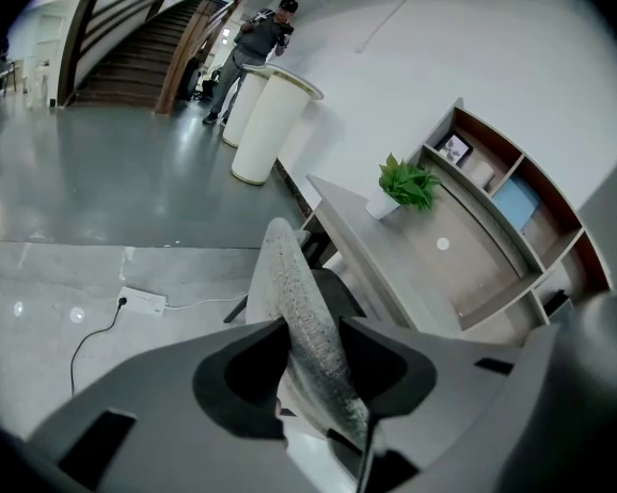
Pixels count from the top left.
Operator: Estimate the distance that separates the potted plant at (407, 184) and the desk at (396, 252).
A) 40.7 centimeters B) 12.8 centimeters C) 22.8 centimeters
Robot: C
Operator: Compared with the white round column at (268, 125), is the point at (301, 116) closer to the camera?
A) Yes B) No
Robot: B
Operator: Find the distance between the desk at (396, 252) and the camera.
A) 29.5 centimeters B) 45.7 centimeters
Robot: B
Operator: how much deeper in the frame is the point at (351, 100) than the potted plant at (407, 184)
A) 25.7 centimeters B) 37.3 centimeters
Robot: B
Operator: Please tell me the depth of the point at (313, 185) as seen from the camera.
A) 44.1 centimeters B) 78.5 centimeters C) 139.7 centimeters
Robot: A
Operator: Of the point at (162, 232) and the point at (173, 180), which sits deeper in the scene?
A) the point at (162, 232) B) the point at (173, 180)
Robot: B
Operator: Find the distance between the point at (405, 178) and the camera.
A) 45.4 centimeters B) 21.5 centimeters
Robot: A
